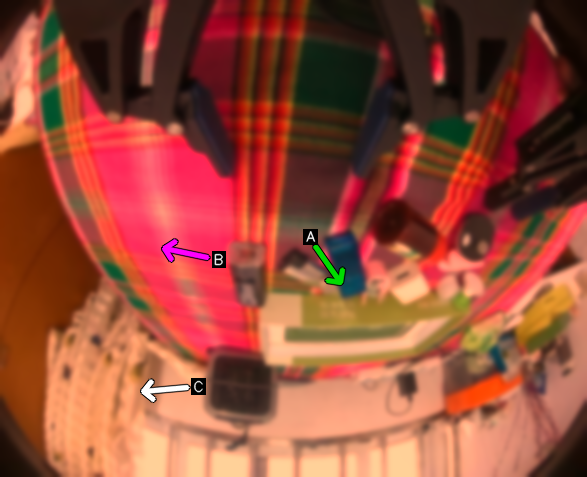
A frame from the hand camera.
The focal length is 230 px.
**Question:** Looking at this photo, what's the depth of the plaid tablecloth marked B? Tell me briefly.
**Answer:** Estimated at 170 millimetres.

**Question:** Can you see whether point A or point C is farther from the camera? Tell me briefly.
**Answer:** Looks like point C.

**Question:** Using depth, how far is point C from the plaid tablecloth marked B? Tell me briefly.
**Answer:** They're about 632 millimetres apart.

